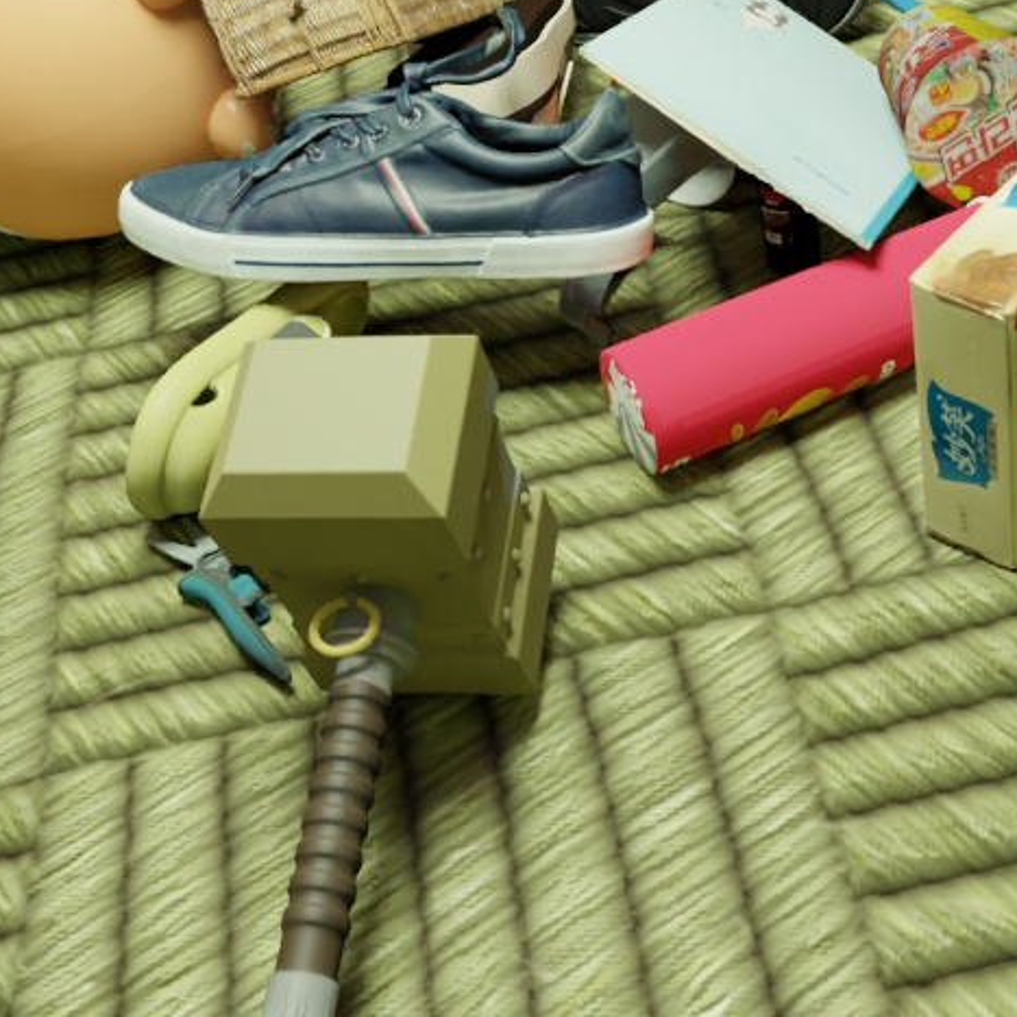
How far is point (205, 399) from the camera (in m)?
1.008
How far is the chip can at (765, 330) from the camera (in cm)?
102.2
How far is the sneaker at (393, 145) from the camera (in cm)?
105.6
